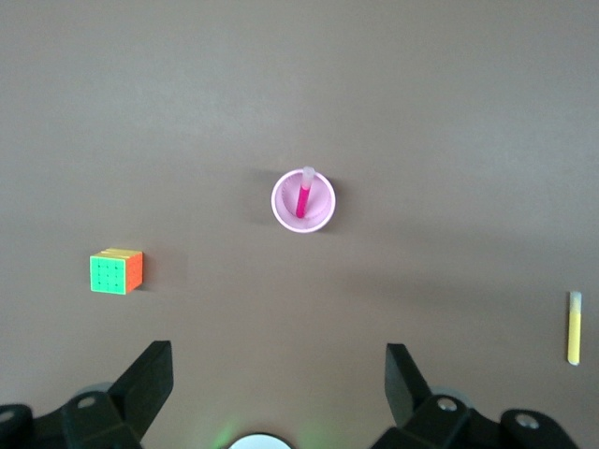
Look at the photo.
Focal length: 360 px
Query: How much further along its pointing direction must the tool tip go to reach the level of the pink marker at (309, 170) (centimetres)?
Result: 34.6 centimetres
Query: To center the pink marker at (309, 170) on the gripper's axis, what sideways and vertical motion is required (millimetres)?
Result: right: 20 millimetres, up: 112 millimetres
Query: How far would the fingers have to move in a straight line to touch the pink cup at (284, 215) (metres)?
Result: 0.397 metres
